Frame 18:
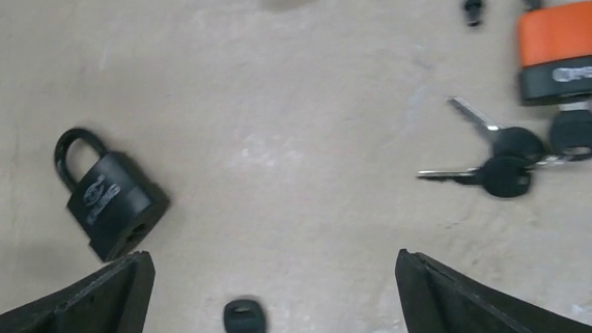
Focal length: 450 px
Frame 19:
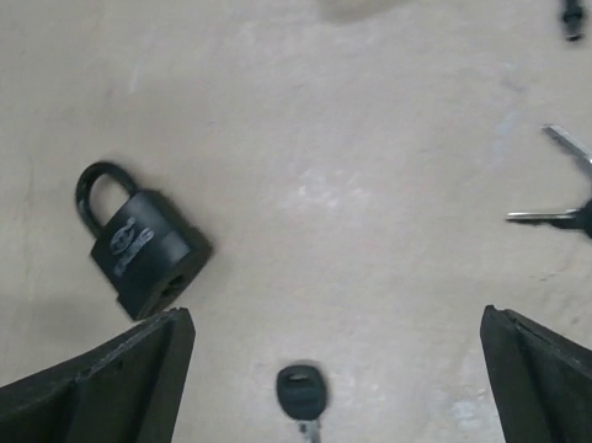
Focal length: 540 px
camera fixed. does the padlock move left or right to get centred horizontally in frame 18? Right
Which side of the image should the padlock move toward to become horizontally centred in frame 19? Right
